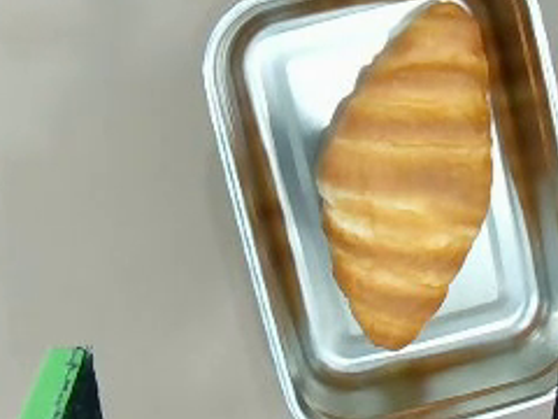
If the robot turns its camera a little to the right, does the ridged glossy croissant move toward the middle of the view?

yes

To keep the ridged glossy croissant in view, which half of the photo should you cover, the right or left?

left

